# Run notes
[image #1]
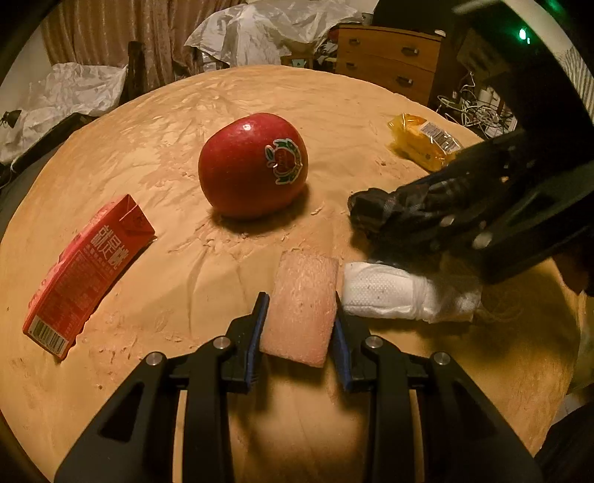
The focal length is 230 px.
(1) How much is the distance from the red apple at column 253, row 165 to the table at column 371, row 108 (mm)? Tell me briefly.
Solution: roughly 346 millimetres
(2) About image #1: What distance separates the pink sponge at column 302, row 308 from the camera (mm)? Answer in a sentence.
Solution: The camera is 91 millimetres from the pink sponge at column 302, row 308.
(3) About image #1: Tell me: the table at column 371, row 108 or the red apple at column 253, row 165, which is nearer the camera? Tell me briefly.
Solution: Looks like the red apple.
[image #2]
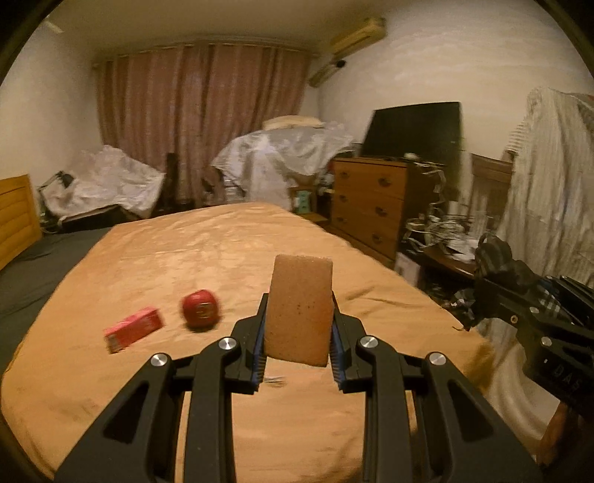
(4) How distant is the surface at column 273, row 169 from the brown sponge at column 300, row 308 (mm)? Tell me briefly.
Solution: 1940 millimetres
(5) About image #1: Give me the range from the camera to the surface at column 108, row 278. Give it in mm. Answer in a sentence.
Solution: Its depth is about 109 millimetres.
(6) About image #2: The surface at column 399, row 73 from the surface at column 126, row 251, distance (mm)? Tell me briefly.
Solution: 2180 millimetres
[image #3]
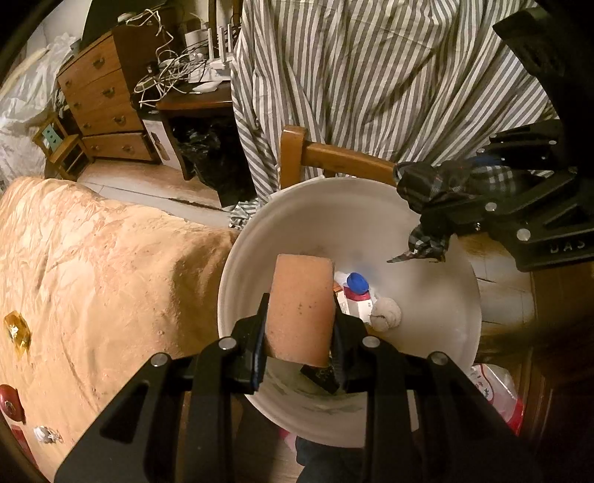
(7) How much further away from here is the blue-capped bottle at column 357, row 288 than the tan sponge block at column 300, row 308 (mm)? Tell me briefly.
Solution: by 280 millimetres
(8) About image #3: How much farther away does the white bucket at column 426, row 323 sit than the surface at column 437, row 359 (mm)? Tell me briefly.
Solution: Around 189 millimetres, I think.
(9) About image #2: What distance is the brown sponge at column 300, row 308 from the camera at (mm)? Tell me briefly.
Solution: Roughly 92 millimetres.
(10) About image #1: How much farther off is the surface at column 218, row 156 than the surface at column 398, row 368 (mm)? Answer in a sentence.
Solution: My estimate is 54 millimetres.
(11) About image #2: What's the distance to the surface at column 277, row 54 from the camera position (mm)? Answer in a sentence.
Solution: I'd estimate 2042 millimetres.
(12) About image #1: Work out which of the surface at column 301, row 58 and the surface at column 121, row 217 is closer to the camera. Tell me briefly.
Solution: The surface at column 121, row 217, I think.
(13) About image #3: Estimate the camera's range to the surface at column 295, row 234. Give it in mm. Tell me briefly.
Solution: Somewhere near 265 millimetres.
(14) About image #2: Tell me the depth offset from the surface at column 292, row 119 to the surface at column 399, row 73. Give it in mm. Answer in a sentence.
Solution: My estimate is -884 millimetres.
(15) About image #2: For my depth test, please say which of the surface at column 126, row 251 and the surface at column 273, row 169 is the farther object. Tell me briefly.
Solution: The surface at column 273, row 169, I'd say.
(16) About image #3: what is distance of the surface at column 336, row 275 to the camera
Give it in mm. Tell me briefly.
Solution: Around 391 millimetres.
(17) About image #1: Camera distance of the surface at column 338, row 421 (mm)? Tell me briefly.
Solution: 79 millimetres from the camera.
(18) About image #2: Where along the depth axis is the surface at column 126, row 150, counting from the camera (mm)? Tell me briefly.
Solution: Depth: 1754 millimetres.
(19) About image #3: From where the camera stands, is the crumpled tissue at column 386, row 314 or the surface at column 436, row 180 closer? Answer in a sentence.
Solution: The surface at column 436, row 180 sits closer.
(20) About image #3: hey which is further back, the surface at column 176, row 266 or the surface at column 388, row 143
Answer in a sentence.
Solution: It would be the surface at column 388, row 143.
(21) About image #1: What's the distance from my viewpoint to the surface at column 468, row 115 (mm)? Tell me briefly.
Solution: Maybe 690 millimetres.
